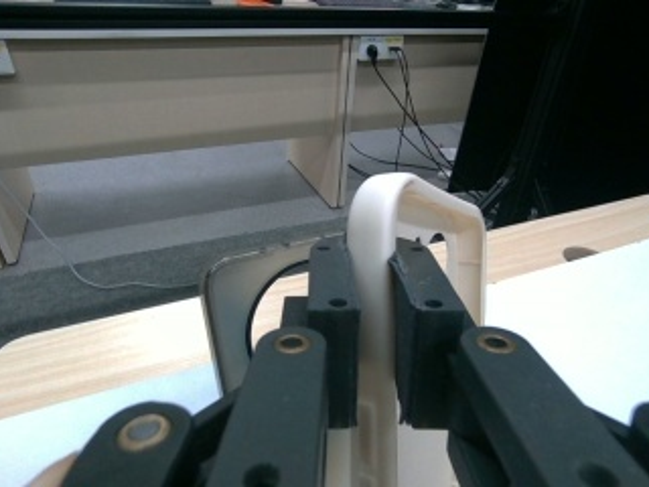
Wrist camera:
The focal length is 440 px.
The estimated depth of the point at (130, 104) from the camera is 1.37 m.
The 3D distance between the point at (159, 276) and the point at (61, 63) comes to 0.68 m.
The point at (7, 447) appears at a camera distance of 0.25 m.
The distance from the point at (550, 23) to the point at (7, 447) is 1.46 m.
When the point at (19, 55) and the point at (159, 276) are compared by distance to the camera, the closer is the point at (19, 55).
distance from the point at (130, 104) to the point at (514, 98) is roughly 1.19 m
